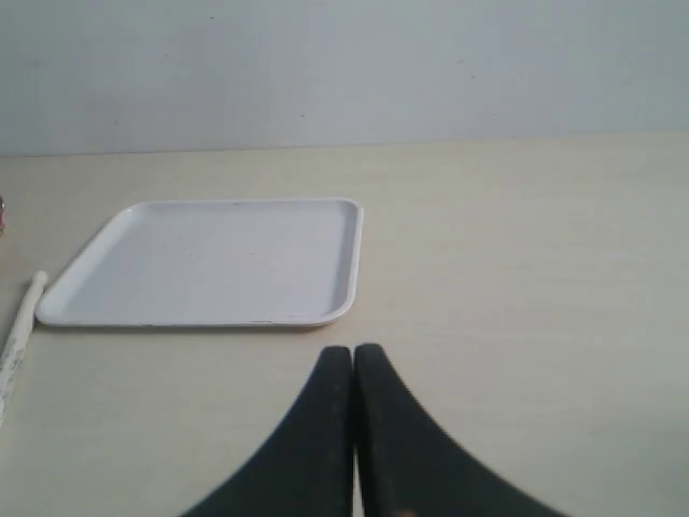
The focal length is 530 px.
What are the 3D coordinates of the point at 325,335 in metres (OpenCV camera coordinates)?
(-0.013, 0.073, 0.395)

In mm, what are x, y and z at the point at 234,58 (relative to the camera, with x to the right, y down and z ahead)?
(-129, -211, 632)

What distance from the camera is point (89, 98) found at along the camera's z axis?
680 mm

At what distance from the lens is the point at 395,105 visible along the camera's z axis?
0.650 m

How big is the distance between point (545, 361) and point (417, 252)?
0.152 metres

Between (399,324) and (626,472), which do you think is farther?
(399,324)

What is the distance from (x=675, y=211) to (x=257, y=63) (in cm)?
47.1

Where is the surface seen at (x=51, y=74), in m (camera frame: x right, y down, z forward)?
(-0.363, -0.202, 0.666)

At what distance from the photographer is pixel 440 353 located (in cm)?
37.2

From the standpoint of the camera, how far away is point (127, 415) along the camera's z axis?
345mm

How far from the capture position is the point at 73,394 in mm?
361

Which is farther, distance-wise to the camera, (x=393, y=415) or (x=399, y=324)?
(x=399, y=324)

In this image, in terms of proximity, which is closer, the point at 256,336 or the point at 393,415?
the point at 393,415

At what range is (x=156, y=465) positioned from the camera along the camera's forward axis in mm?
314

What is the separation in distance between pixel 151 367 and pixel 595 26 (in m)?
0.554

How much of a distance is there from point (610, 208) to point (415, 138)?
0.250 metres

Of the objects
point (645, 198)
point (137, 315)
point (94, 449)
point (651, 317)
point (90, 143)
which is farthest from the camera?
point (90, 143)

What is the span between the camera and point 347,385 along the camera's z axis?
3.83 inches

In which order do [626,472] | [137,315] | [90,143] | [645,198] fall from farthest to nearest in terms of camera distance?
[90,143], [645,198], [137,315], [626,472]

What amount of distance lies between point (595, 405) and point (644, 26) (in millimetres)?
441

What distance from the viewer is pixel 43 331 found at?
417 mm

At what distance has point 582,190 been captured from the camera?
0.552 m

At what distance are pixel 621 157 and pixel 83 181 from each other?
63.2 centimetres
